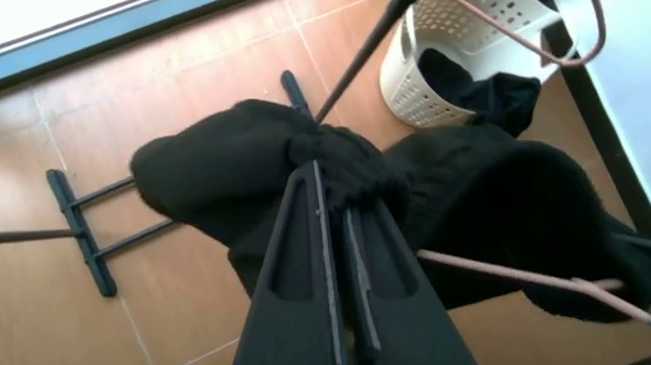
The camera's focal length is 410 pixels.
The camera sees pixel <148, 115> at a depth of 121 centimetres.
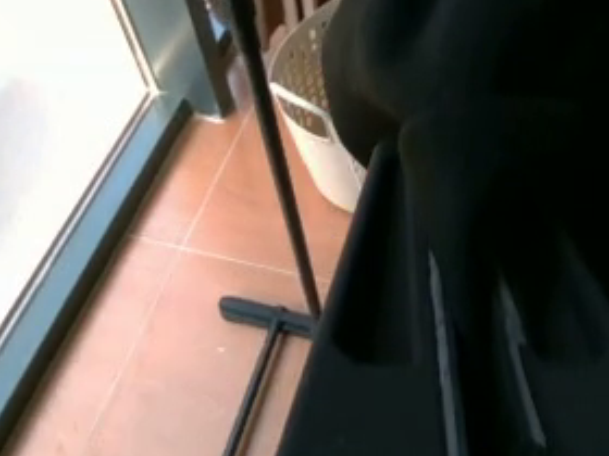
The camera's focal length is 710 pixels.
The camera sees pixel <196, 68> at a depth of 159 centimetres.
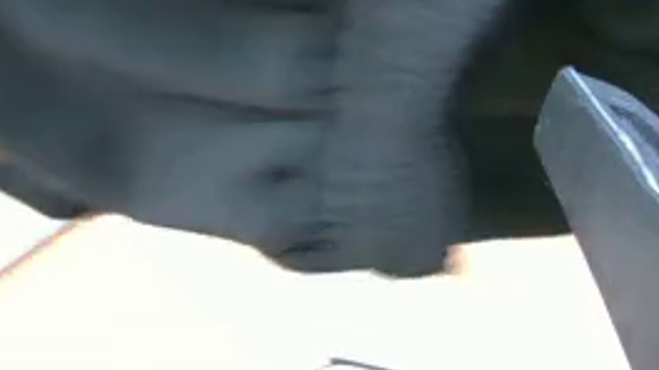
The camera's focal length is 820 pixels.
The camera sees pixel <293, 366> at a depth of 126 centimetres.
